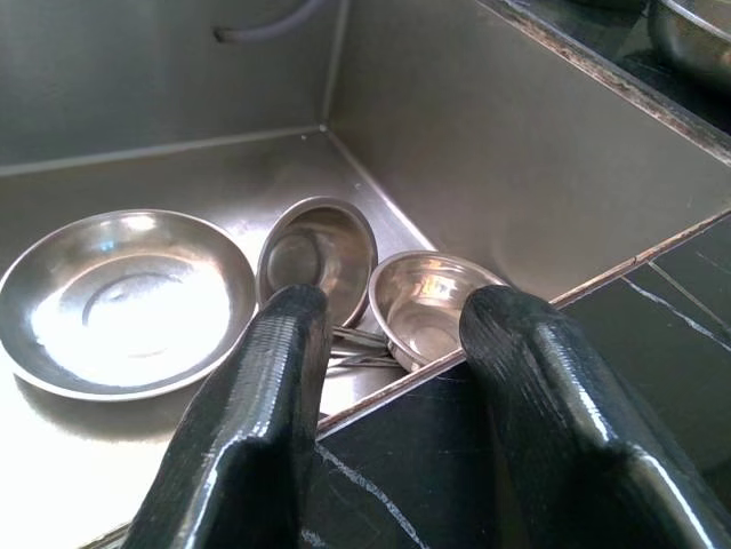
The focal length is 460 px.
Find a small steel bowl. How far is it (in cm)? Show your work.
Position in the image: (321, 245)
Endpoints: (265, 243), (372, 271)
Size in the image = sqrt((372 - 265)^2 + (271 - 243)^2) = 111 px
Physical size ≈ 9.9 cm
Distance = focal length * physical size / size in the image = 460 * 9.9 / 111 = 41.0 cm
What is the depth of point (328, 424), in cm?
8.8
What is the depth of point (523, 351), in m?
0.07
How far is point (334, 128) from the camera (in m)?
0.57
